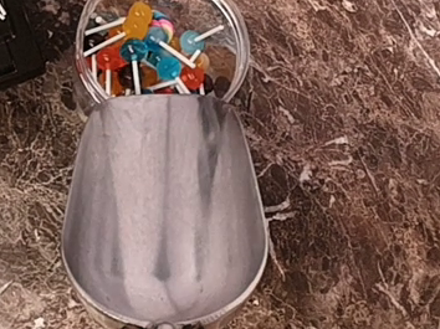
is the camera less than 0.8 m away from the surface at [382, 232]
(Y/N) Y
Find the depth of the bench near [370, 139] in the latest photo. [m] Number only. 0.344
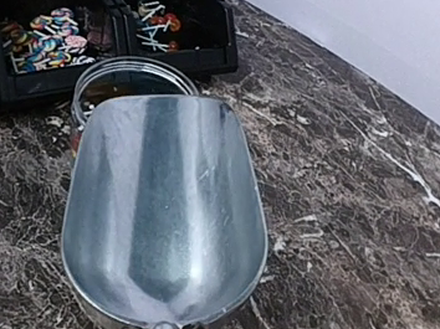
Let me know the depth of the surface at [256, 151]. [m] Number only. 0.407
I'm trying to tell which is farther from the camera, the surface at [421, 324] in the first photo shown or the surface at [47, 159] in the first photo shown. surface at [421, 324] in the first photo shown
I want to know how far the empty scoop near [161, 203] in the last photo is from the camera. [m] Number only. 0.140
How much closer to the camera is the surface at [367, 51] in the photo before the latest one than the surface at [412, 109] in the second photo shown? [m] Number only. 0.181
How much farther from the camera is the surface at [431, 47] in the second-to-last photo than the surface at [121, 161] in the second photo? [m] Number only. 0.245
